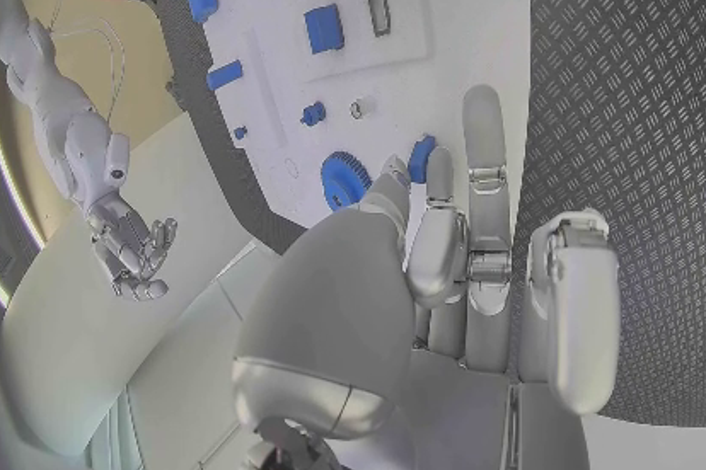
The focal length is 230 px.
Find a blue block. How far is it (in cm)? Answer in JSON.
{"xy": [324, 33], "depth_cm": 11.7}
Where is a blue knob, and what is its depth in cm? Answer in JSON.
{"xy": [316, 111], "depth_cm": 17.6}
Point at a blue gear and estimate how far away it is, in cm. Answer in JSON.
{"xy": [345, 179], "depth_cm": 18.8}
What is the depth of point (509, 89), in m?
0.099
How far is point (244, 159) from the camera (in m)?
0.363
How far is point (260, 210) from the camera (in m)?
0.446
